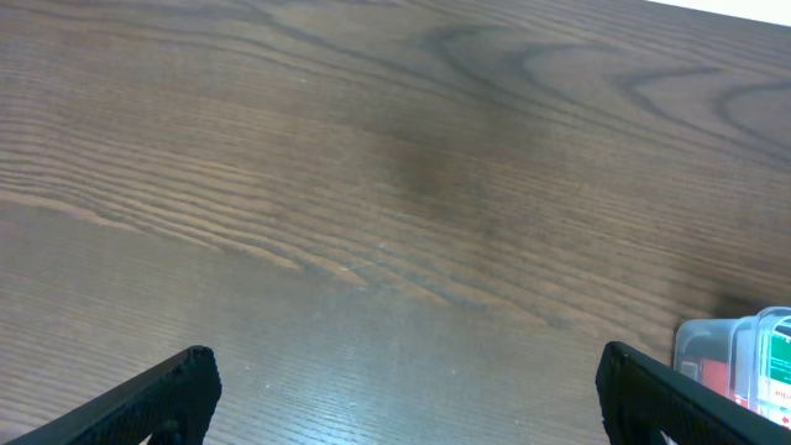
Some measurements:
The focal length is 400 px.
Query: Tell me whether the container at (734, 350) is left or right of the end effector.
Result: right
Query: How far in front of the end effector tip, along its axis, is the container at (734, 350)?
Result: 6.0 inches
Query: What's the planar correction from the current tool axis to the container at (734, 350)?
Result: right by 9.8 inches, then down by 5.6 inches
